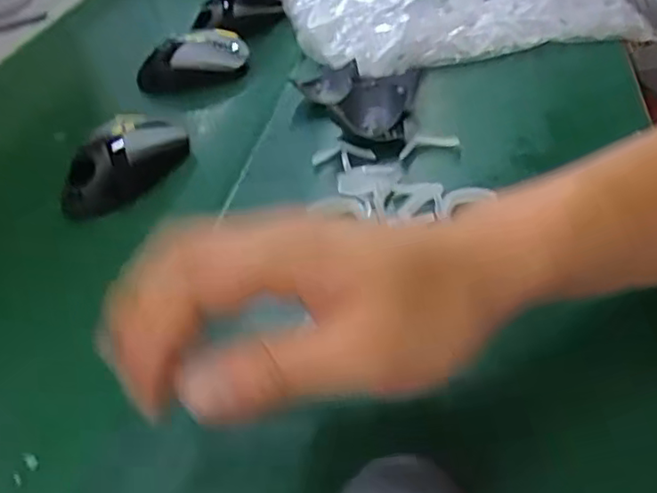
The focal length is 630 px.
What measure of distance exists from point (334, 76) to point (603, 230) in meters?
0.335

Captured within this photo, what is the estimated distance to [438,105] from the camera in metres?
0.552

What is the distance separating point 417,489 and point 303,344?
0.079 meters

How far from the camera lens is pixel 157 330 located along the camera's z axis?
23.1 cm

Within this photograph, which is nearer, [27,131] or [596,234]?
[596,234]

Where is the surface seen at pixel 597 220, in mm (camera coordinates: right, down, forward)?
(115, -11, 269)

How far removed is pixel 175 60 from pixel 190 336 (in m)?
0.446

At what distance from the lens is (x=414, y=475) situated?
10.26 inches

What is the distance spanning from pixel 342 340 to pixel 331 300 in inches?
0.60

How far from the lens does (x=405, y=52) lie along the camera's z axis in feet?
1.838

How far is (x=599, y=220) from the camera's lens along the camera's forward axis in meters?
0.269

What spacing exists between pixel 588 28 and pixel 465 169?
230mm

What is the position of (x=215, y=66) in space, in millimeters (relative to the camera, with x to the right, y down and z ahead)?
(-110, -175, 613)

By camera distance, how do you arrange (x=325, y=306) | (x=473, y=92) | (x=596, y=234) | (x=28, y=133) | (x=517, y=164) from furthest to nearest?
(x=28, y=133)
(x=473, y=92)
(x=517, y=164)
(x=596, y=234)
(x=325, y=306)

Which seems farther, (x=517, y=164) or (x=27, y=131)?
(x=27, y=131)

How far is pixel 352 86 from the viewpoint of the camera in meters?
0.519

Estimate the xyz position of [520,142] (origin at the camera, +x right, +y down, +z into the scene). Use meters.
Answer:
(0.142, -0.077, 0.468)

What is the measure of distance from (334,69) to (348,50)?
0.069 feet

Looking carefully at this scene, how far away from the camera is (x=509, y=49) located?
577 millimetres

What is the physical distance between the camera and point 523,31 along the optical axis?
57.9cm

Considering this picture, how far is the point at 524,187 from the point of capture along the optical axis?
0.988 feet

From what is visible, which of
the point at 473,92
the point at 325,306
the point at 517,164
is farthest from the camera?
the point at 473,92

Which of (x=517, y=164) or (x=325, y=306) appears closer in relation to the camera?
(x=325, y=306)
